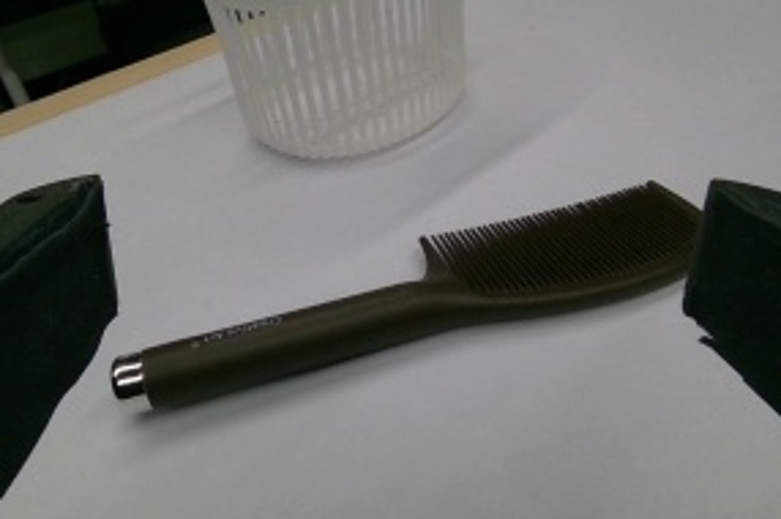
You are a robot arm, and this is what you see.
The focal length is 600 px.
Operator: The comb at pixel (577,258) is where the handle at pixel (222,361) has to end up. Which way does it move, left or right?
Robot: right
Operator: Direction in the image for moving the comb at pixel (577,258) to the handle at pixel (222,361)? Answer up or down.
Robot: down
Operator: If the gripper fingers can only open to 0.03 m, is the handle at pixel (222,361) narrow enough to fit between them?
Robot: yes
